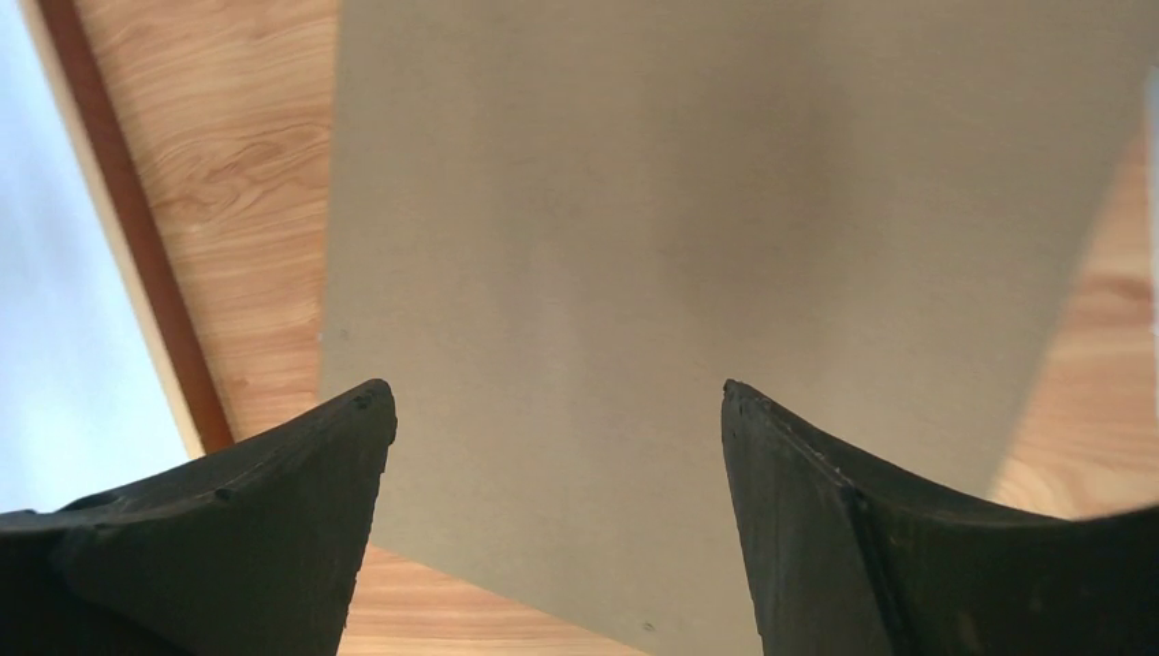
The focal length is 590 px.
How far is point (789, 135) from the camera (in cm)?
21.8
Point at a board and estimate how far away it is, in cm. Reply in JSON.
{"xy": [684, 205], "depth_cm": 23.5}
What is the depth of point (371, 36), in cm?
26.4
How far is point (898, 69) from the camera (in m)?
0.203
